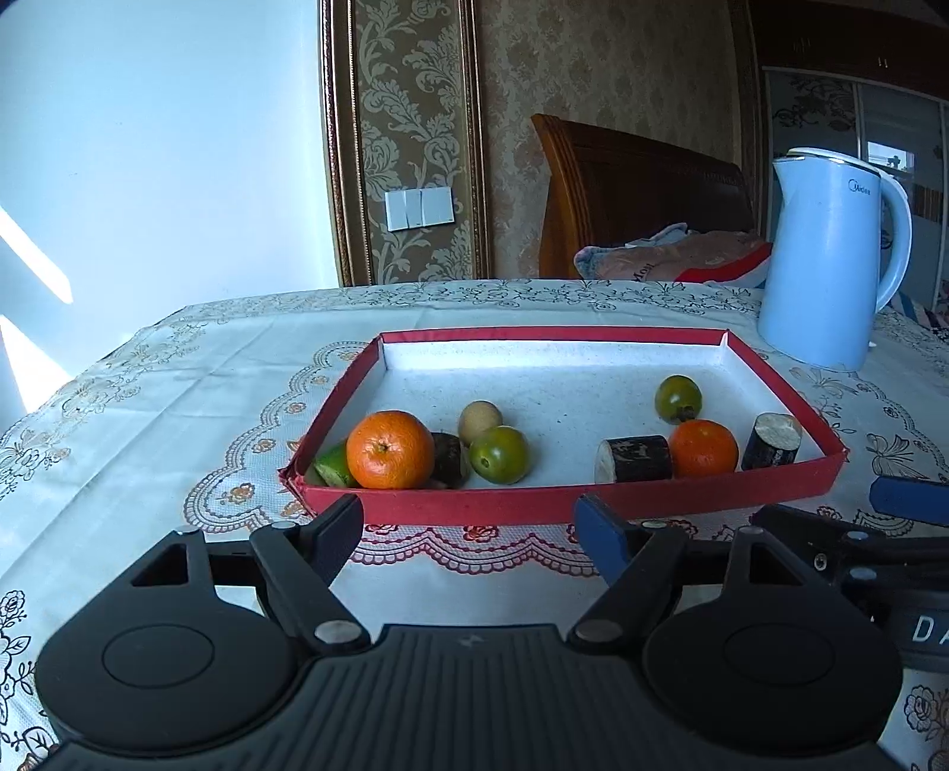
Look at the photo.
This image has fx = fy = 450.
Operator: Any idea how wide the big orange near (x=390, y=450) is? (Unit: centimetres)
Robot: 4.3 centimetres
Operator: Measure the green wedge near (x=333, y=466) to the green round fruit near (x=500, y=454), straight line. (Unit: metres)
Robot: 0.088 metres
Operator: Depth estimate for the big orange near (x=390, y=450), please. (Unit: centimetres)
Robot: 20.3 centimetres
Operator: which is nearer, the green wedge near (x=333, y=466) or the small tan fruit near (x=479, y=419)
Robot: the green wedge
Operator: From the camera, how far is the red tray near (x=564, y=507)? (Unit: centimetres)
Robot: 21.0 centimetres
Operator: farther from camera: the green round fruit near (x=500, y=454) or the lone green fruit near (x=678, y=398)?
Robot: the lone green fruit
